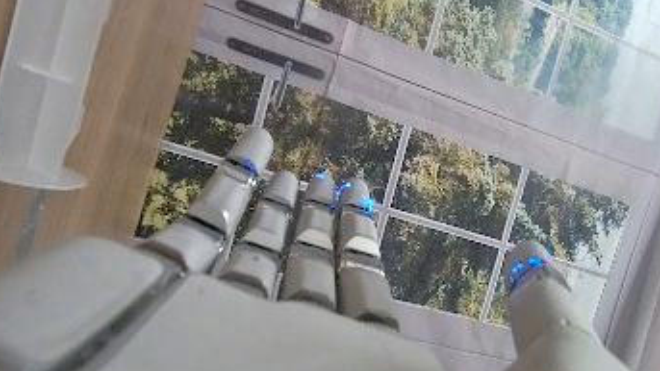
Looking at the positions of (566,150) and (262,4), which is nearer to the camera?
(262,4)

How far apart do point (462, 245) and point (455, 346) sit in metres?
0.148

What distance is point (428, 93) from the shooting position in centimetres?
60.3

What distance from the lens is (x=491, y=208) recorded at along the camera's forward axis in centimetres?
62.6

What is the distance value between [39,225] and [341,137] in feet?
1.173

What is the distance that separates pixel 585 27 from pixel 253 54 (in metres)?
0.488

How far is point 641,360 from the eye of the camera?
65.2 cm

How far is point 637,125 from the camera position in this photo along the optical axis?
0.635 meters

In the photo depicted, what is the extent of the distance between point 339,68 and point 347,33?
4.4 cm

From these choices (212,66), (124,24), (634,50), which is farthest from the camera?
(634,50)

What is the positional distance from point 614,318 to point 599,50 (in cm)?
40.3

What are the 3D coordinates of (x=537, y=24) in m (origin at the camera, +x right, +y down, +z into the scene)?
(0.308, -0.219, 0.609)

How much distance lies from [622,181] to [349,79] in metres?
0.462

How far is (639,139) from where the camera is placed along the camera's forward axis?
637 millimetres

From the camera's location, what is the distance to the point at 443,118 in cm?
60.8

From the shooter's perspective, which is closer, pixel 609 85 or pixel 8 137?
pixel 8 137

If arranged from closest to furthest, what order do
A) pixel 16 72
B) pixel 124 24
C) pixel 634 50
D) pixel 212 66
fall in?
1. pixel 16 72
2. pixel 124 24
3. pixel 212 66
4. pixel 634 50

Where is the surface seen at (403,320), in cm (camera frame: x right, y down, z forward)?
(11.2, 18.6, 62.6)

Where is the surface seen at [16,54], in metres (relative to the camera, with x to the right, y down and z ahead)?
(-0.138, -0.054, 0.214)

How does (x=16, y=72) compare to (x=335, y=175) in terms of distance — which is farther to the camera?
(x=335, y=175)

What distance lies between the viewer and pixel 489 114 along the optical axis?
614mm

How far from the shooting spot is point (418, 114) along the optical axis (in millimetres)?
604

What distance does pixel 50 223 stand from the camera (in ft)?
1.126
